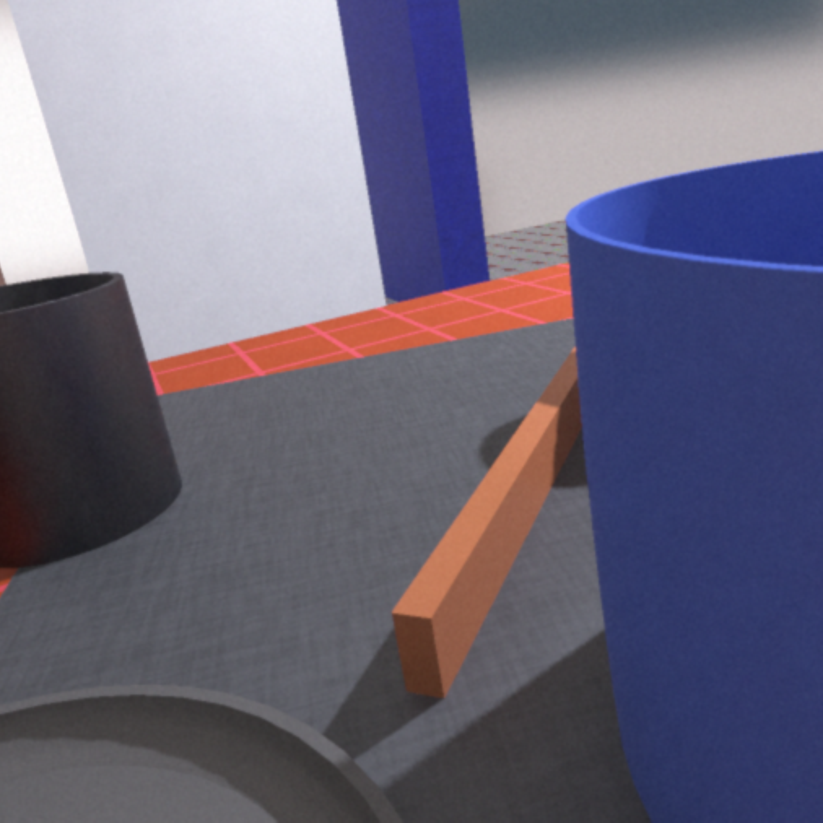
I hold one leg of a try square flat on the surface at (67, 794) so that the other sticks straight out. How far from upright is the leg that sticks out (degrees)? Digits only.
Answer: 0
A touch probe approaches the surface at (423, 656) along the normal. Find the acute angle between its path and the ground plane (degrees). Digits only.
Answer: 0
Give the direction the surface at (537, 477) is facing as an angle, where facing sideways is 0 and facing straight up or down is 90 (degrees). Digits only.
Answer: 0
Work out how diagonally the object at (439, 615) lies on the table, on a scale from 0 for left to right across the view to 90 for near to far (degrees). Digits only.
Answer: 66
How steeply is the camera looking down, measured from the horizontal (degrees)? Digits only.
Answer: 21
